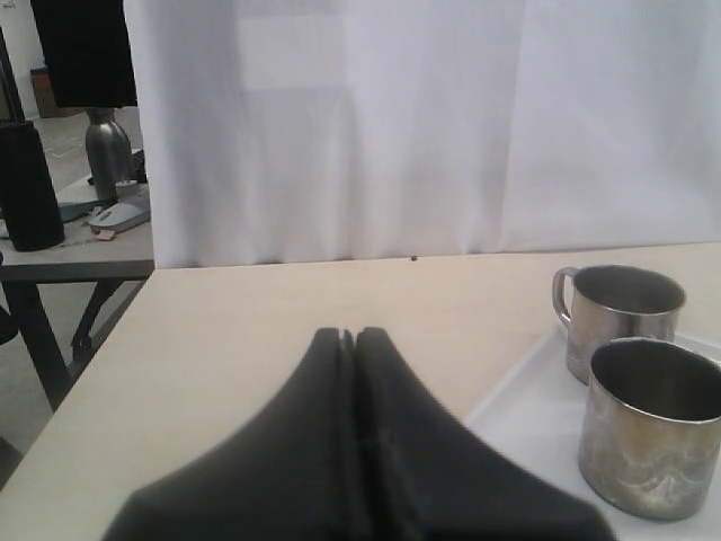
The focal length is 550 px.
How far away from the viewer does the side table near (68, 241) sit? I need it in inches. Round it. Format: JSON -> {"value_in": 31}
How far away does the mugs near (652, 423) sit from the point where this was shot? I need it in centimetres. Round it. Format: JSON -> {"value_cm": 30}
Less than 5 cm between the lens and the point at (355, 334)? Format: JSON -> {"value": false}
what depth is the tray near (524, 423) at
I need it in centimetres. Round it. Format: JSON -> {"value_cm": 42}
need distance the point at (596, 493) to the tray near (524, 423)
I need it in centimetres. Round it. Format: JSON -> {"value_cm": 7}
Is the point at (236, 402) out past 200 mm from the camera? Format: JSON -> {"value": true}
